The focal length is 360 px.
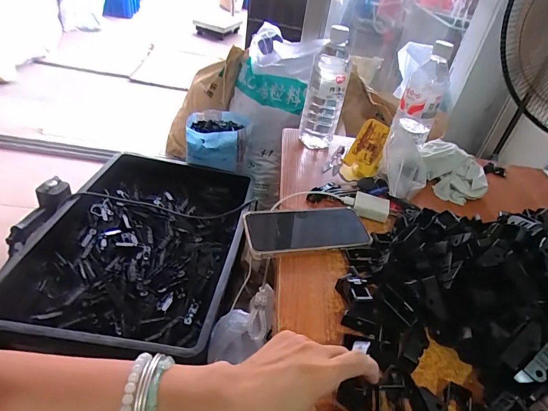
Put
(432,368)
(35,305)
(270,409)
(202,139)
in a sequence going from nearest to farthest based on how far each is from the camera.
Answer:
(270,409) < (432,368) < (35,305) < (202,139)

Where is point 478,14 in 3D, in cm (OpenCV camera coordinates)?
(83.6, -77.9, 141.8)

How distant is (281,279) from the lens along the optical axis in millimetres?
428

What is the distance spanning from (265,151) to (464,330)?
969 mm

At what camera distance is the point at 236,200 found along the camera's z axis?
1.12 meters

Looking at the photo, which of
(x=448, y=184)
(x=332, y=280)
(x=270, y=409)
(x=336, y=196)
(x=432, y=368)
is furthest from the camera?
(x=448, y=184)

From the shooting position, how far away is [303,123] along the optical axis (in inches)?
27.17

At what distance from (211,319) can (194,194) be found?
0.45 metres

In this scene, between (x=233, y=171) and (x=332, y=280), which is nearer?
(x=332, y=280)

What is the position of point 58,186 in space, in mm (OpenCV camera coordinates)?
(-583, -51, 1051)

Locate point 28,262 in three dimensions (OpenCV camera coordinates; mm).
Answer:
(-505, 118, 804)

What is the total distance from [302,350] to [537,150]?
1502mm

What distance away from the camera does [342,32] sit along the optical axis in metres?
0.56

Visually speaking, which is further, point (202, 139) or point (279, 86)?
point (279, 86)

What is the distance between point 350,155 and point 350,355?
39.6 centimetres

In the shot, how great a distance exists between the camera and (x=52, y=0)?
2353 millimetres

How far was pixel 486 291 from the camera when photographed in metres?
0.35

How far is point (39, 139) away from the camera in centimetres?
165.5

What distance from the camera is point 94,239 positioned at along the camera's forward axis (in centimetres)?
88.9

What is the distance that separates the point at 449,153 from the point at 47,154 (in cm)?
157.3

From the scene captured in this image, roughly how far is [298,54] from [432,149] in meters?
0.72

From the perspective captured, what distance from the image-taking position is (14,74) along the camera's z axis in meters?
2.07

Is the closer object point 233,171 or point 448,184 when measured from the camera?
point 448,184
